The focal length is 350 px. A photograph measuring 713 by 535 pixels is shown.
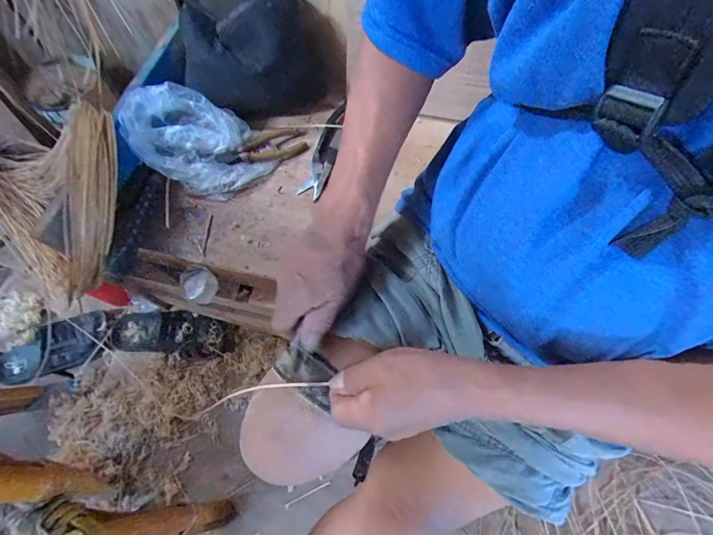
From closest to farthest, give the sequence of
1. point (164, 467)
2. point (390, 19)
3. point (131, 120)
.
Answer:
point (390, 19), point (131, 120), point (164, 467)

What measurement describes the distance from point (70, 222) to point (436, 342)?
504 mm

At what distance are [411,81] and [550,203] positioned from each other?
0.162 metres

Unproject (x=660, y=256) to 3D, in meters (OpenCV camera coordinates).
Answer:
(0.185, -0.007, 0.213)

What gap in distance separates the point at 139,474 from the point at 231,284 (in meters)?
0.427

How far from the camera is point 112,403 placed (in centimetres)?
69.7

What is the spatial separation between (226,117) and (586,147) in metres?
0.528

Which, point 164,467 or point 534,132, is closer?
point 534,132

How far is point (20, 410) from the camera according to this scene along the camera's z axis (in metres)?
0.729

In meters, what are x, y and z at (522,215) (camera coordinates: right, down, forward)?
(0.119, -0.037, 0.251)

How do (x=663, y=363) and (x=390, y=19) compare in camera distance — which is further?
(x=390, y=19)

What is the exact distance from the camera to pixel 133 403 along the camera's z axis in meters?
0.713

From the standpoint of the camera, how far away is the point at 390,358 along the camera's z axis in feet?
0.876

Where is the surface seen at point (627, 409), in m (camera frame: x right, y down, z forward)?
(0.176, 0.092, 0.227)

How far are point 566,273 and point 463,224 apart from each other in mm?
90

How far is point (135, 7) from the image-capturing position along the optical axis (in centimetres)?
75.1

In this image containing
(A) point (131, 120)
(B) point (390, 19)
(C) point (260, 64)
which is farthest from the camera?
(C) point (260, 64)

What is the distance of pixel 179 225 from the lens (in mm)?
549

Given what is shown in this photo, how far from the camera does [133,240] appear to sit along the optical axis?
1.694 ft

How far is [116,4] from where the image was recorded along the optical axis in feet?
2.398

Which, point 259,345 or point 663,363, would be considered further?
point 259,345

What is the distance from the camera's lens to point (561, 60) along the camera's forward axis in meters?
0.191

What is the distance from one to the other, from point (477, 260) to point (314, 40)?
0.540m
